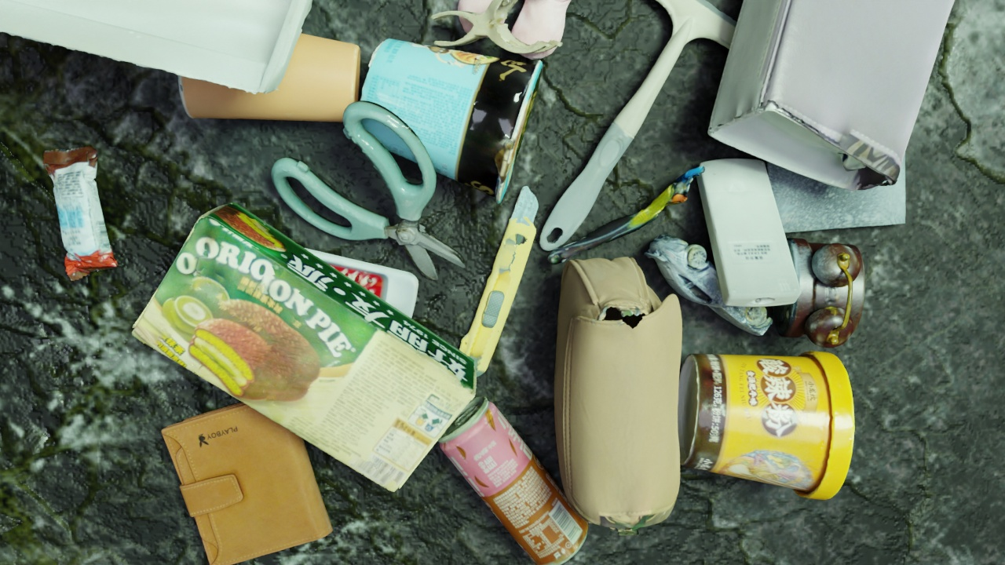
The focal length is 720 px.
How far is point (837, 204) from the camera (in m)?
0.60
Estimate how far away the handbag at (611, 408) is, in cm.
55.7
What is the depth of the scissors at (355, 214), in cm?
56.8
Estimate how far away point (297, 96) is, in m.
0.51
